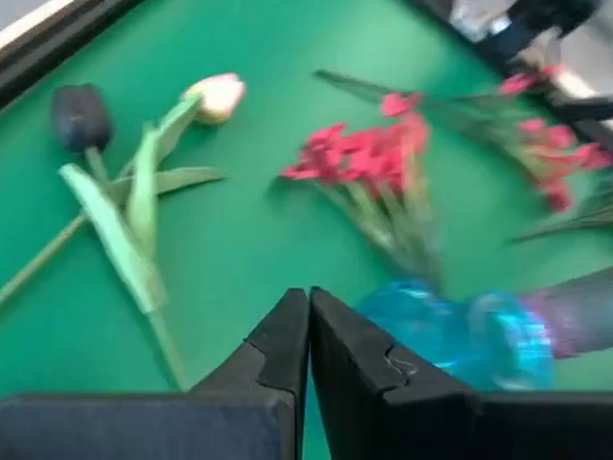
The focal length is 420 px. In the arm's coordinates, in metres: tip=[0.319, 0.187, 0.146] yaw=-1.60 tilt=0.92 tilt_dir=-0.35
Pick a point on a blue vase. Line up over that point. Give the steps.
Blue vase: pixel (434, 326)
Where the gripper would land: (186, 390)
Gap right in the picture ≈ 0.091 m
Gap up in the picture ≈ 0.019 m
Picture right, in the arm's axes = (cos(yaw), sin(yaw)) = (cos(-1.60), sin(-1.60)) = (-0.029, -1.000)
Picture up, in the arm's axes = (-sin(yaw), cos(yaw)) = (1.000, -0.029)
Move = gap right × picture right + gap up × picture up = 0.091 × (-0.029, -1.000) + 0.019 × (1.000, -0.029) = (0.016, -0.092) m
New position = tip + move = (0.319, 0.187) + (0.016, -0.092) = (0.335, 0.095) m
Length of the move = √(0.016² + (-0.092)²) = 0.093 m
Lined up before the move (within 0.02 m)? 0.093 ≥ 0.02, so no
